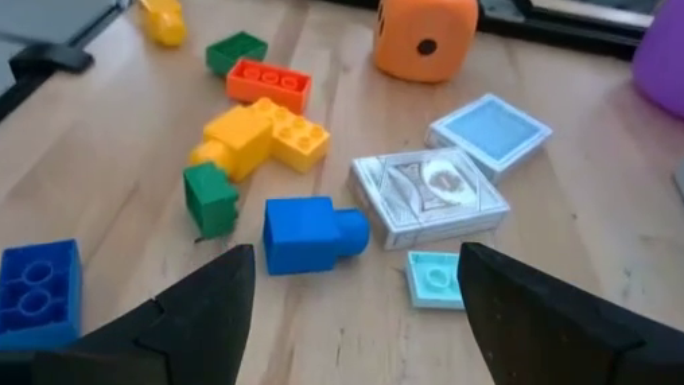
The blue brick at (311, 233) has a depth from the camera of 9.2 in.
As far as I can tell, the orange die at (427, 23) is 15.1 in from the camera.
Comparing the surface at (589, 53) with the surface at (466, 225), the object at greater depth is the surface at (589, 53).
The distance between the lens and the surface at (490, 216) is 11.4 in.
The z-distance from the camera to the surface at (509, 89) is 17.7 in.
Looking at the surface at (272, 23) and the surface at (47, 197), what sits nearer the lens is the surface at (47, 197).
